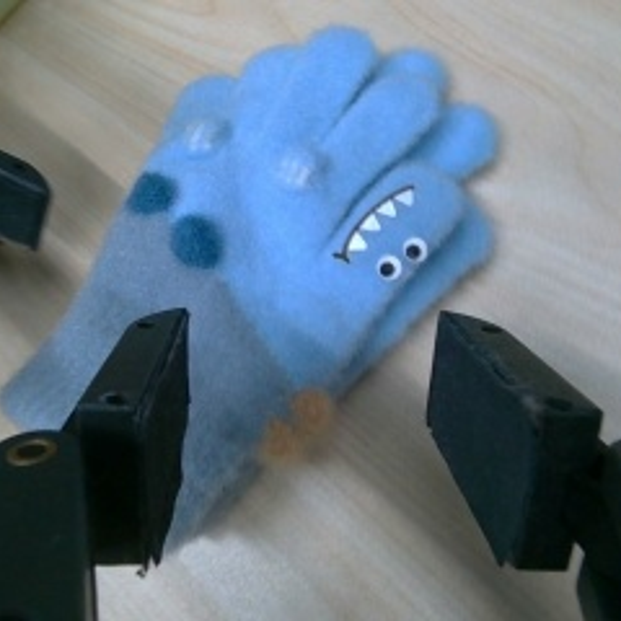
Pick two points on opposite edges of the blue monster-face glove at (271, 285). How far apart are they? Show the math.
Real size ≈ 7.7 cm
Endpoints: (148, 166), (360, 371)
Apparent size = sqrt((360 - 148)^2 + (371 - 166)^2) = 295 px
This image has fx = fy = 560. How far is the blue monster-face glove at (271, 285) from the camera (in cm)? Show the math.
Depth = focal length * real size / apparent size = 560 * 7.7 / 295 = 14.6 cm
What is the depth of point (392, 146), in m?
0.143
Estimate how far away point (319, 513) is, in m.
0.132
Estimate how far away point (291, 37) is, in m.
0.176
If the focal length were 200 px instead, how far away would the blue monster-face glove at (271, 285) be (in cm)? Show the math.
Depth = focal length * real size / apparent size = 200 * 7.7 / 295 = 5.2 cm
